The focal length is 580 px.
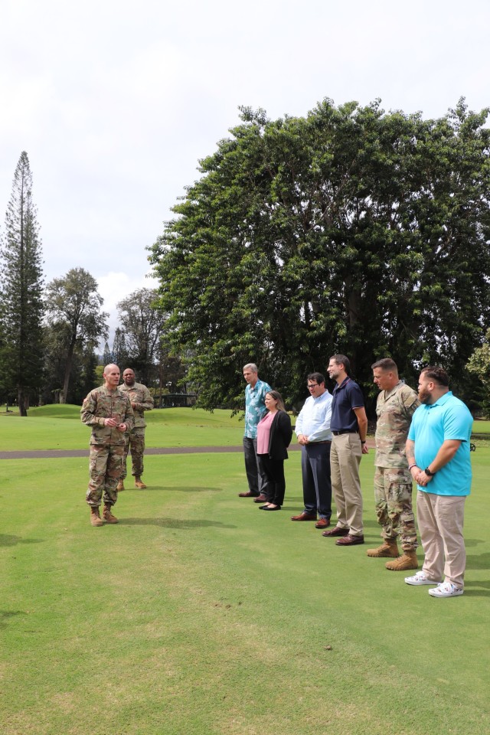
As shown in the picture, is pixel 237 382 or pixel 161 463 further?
pixel 237 382

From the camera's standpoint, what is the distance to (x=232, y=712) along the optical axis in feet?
9.96

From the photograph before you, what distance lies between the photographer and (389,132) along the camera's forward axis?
88.1 ft

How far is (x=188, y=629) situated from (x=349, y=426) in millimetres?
3410

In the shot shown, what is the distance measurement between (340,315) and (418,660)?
2362 centimetres

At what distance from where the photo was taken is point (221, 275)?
90.1 ft

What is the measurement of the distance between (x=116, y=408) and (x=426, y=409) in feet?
14.8

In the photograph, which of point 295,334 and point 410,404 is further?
point 295,334

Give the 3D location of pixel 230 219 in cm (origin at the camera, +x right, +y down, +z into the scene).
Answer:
(-72, -714, 2786)

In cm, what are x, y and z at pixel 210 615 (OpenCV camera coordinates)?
(-26, 190, 442)

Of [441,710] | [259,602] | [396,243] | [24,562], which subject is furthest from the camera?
[396,243]

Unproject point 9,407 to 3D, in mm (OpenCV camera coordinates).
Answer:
(-31197, 5326, 76562)

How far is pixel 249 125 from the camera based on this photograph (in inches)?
1137

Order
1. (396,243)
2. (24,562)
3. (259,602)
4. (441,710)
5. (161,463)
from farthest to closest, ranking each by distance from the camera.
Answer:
(396,243) > (161,463) > (24,562) > (259,602) > (441,710)

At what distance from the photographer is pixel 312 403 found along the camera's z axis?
8.05m

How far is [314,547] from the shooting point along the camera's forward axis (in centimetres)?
663

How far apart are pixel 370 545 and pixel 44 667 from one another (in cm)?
423

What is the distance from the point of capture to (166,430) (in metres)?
29.3

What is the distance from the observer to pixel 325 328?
2572cm

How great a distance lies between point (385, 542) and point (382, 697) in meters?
3.12

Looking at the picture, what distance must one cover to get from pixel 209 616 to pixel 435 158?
27.1 meters

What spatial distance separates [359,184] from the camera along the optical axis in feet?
85.6

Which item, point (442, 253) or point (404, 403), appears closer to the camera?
point (404, 403)
